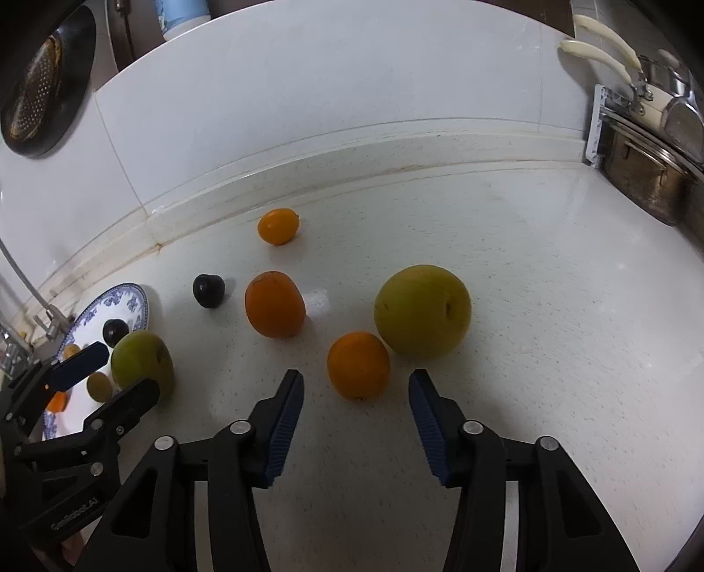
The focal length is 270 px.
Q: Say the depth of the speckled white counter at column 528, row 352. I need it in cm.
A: 13.4 centimetres.
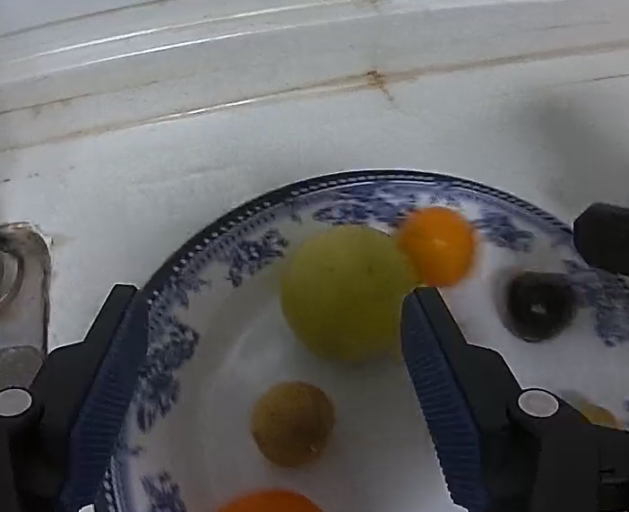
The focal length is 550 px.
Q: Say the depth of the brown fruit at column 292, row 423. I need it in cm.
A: 17.2 centimetres.
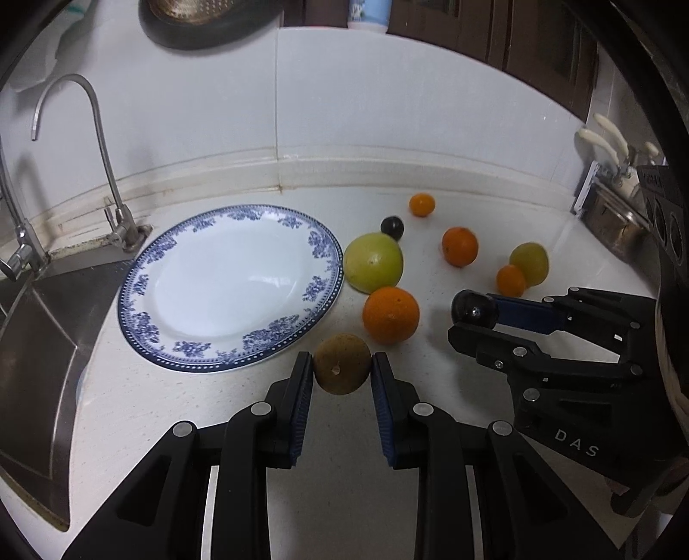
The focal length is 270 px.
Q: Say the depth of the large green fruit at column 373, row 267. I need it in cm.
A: 19.5 centimetres.
